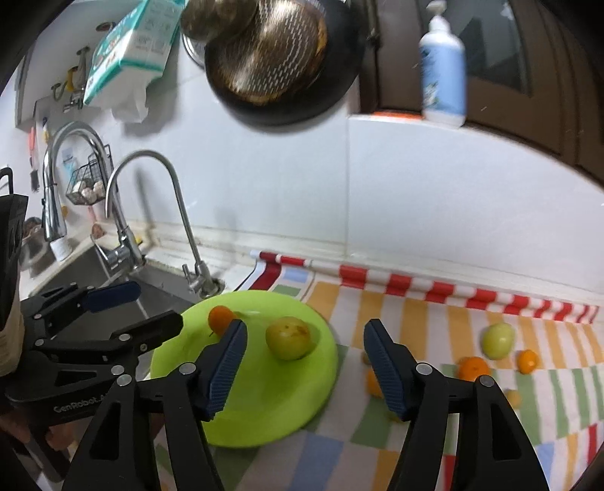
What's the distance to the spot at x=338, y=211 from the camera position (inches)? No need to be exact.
approximately 13 in

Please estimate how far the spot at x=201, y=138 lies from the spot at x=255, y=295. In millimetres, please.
approximately 281 mm

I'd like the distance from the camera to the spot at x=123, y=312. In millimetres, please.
approximately 347 mm

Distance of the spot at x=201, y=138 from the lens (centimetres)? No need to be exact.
approximately 33 cm

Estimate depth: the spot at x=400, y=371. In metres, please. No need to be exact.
approximately 0.07 m

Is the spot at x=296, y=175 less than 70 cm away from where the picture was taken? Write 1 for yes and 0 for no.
1

